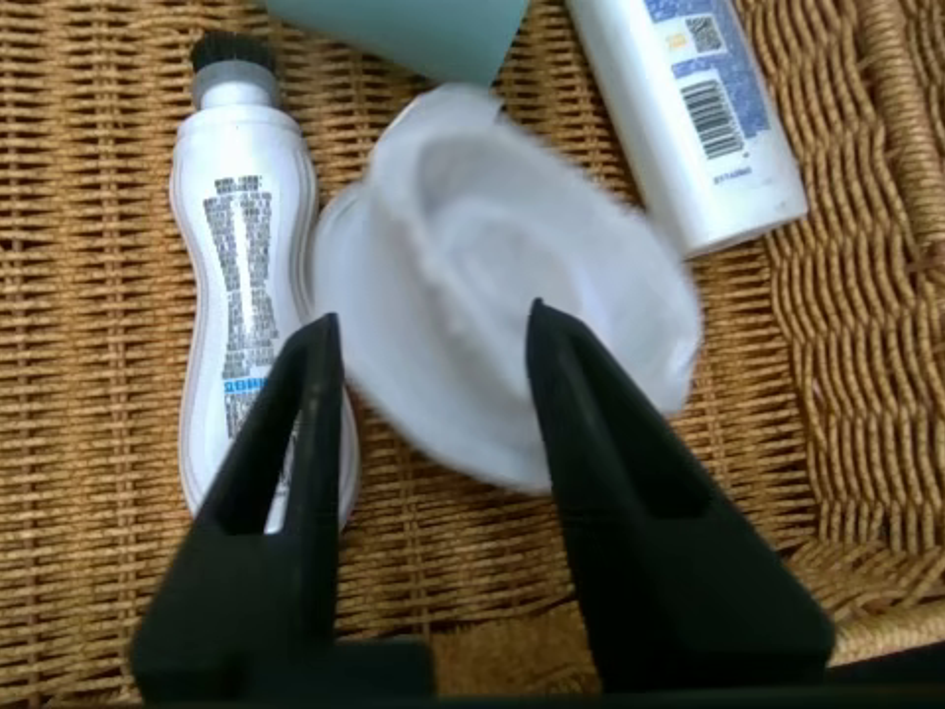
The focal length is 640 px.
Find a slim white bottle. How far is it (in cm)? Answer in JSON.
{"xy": [666, 48], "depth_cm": 21.0}
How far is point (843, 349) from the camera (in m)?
0.214
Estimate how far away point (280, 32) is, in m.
0.218
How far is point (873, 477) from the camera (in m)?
0.207
